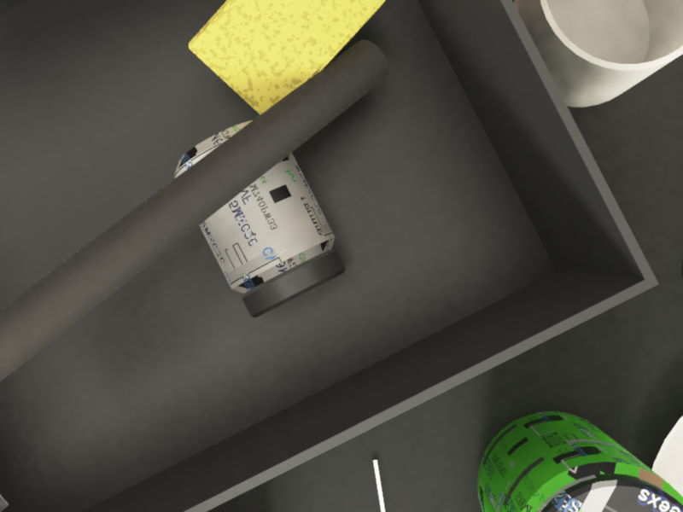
In this picture, how far from the camera is the jar at (269, 234)?
Options: 2.556 meters | 0.454 meters | 1.437 meters | 0.808 meters
Answer:
0.454 meters
In this picture, how far from the camera is the spot at pixel (127, 339)?
Options: 0.230 meters | 0.523 meters | 0.788 meters | 0.346 meters
Answer:
0.523 meters
In this picture, how far from the camera is the spot at pixel (606, 8)?
Options: 0.310 meters | 1.379 meters | 0.838 meters | 0.510 meters
Answer:
0.510 meters
In this picture, how far from the camera is the spot at pixel (11, 51)?
Options: 0.525 meters | 0.271 meters
Answer:
0.525 meters
In this picture, how far from the camera is the spot at pixel (207, 498)?
Options: 0.354 meters | 0.173 meters
Answer:
0.354 meters
In this picture, how far from the camera is the spot at pixel (519, 143)?
Options: 0.442 meters | 1.852 meters | 0.905 meters
Answer:
0.442 meters
Say the depth of the spot at pixel (651, 225).
Options: 0.513 meters | 1.029 meters
Answer:
0.513 meters
